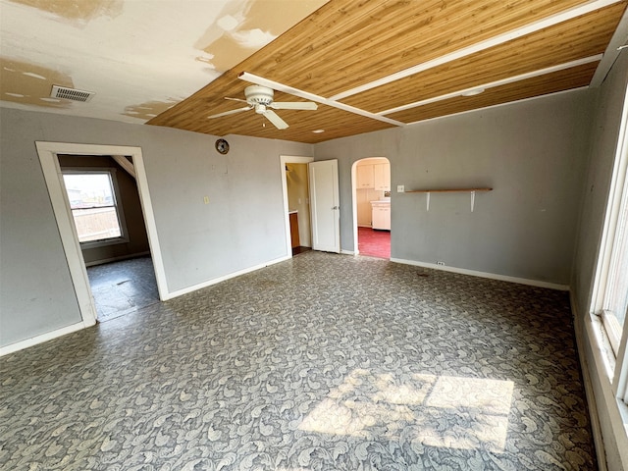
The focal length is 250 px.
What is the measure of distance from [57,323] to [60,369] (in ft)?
2.84

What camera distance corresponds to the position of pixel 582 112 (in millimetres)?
2820

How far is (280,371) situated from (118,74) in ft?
8.75

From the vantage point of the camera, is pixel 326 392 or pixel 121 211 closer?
pixel 326 392

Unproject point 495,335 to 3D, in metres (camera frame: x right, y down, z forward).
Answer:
(1.71, 0.94, 2.39)

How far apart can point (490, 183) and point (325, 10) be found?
3.29m

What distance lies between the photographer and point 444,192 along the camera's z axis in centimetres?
390

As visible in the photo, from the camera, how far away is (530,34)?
165 centimetres

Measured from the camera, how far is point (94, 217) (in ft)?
18.8

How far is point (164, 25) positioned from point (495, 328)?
11.5 feet

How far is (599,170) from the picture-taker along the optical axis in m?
2.20

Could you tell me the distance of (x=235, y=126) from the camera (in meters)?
3.57

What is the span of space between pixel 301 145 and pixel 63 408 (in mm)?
5012

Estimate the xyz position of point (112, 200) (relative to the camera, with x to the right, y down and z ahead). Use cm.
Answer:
(-471, -81, 592)

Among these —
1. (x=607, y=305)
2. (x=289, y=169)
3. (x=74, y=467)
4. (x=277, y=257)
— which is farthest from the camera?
(x=289, y=169)

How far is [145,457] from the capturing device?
1490 mm

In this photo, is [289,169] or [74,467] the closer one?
[74,467]

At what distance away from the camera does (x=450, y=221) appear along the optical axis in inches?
156

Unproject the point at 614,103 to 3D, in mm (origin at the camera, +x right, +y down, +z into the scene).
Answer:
(2253, -989, 1896)

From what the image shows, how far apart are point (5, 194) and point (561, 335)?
5516mm

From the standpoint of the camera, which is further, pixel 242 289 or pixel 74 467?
pixel 242 289

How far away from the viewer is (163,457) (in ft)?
4.86

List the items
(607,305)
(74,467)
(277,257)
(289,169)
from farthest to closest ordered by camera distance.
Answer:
1. (289,169)
2. (277,257)
3. (607,305)
4. (74,467)
